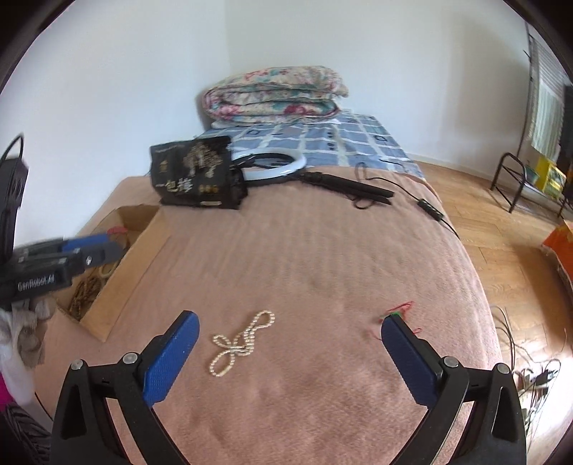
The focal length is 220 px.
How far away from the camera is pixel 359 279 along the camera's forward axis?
299 millimetres

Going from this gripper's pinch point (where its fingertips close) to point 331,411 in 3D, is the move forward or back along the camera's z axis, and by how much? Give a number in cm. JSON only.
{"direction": "forward", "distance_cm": 5.2}

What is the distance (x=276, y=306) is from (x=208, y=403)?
0.496 feet

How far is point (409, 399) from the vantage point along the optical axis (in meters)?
0.176

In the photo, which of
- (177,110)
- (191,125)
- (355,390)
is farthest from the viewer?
(191,125)

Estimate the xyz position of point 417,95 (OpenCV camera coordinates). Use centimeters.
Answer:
(92.8, -109.6, 108.4)

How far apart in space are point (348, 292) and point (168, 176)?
446mm

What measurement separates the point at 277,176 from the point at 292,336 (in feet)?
1.200

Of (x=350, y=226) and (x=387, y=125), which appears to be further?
(x=387, y=125)

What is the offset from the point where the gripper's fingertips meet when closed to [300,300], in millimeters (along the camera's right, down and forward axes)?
(15, 32, 153)

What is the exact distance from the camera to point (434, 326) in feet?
0.768

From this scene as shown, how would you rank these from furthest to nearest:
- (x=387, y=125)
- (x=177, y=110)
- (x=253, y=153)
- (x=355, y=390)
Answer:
(x=387, y=125), (x=177, y=110), (x=253, y=153), (x=355, y=390)

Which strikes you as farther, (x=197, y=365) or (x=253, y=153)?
(x=253, y=153)

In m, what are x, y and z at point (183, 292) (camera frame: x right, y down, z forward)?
(-0.155, 0.065, 0.297)

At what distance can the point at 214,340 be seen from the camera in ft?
0.798

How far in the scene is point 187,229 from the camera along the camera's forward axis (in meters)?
0.404

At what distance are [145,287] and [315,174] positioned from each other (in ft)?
1.378

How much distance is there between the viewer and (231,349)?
236 mm

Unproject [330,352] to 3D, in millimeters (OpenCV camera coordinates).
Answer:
(49, 119, 230)

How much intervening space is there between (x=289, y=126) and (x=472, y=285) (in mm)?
1010

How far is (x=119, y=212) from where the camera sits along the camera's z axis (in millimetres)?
390

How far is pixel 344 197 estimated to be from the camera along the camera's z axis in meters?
0.456

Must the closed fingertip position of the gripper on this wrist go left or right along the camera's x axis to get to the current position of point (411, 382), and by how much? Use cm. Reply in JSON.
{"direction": "right", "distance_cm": 5.0}

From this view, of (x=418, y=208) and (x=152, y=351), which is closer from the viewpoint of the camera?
(x=152, y=351)

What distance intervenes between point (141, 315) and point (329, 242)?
1.053 feet

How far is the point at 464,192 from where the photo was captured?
1115mm

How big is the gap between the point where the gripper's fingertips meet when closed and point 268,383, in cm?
13.7
